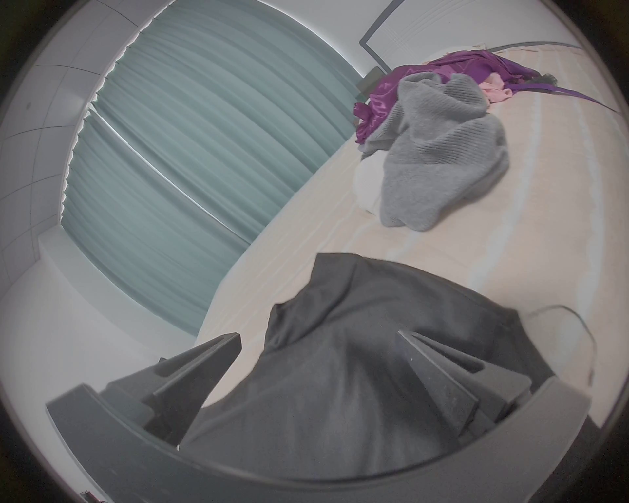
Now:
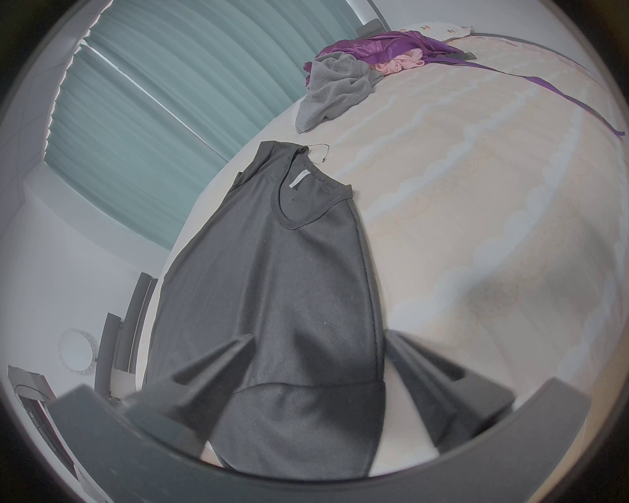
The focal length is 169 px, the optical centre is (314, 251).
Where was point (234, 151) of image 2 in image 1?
[255, 232]
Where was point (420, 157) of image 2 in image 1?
out of view
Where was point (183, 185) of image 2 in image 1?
[203, 269]
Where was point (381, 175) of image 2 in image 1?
out of view
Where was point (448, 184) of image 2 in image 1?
out of view
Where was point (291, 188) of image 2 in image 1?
out of view
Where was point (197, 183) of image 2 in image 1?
[217, 266]
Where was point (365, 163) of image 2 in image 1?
out of view
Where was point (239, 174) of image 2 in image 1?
[276, 308]
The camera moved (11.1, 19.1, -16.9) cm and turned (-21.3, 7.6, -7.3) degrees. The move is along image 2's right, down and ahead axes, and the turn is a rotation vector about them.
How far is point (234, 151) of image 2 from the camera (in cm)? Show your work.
Same point in image 1: (255, 232)
Lens distortion: too large to triangulate
Estimated depth ≈ 130.8 cm
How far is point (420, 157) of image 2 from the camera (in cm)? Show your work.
Same point in image 1: out of view, so can't triangulate
Estimated depth ≈ 12.1 cm
